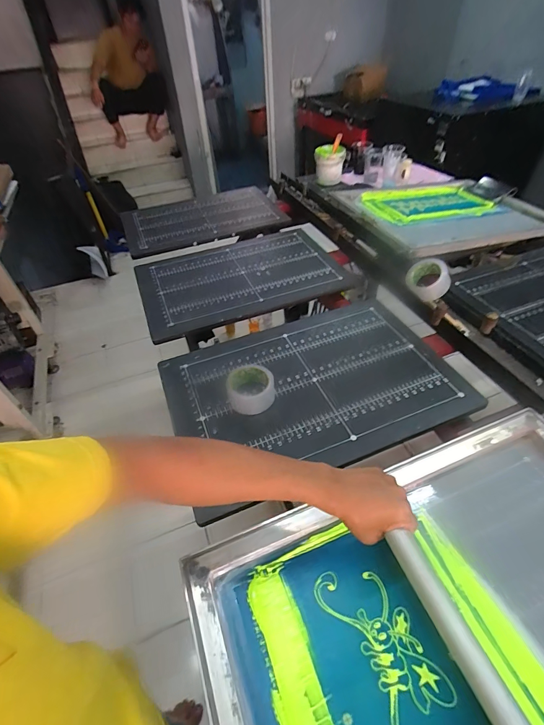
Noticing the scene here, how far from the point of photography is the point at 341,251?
1.161 metres

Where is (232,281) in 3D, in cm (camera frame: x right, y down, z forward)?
(-11.6, -23.8, 102.9)

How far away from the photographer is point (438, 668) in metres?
0.421

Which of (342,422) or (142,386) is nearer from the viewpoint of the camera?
(342,422)

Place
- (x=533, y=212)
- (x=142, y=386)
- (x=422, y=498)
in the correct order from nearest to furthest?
(x=422, y=498)
(x=533, y=212)
(x=142, y=386)

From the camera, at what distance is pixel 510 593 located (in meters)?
0.467

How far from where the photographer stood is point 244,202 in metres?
1.428

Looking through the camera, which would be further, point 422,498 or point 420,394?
point 420,394

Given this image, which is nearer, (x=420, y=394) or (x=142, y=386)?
(x=420, y=394)

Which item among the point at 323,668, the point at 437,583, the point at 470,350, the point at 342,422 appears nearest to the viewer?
the point at 437,583

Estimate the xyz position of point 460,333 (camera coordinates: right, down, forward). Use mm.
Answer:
(436, -68, 810)

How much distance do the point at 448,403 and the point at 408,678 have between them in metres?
0.447

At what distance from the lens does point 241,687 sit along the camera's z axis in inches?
16.65

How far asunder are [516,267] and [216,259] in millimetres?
876

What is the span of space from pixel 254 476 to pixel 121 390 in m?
1.619

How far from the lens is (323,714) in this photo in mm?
399

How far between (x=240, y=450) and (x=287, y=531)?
0.627 feet

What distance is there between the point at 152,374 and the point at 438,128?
1.936 meters

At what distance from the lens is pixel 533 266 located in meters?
0.990

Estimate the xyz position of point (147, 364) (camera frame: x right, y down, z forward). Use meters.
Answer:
(-0.637, 0.011, 1.791)

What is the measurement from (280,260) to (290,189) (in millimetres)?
518

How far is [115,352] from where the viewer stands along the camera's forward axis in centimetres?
192.8

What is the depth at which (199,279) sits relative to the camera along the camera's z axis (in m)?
1.023
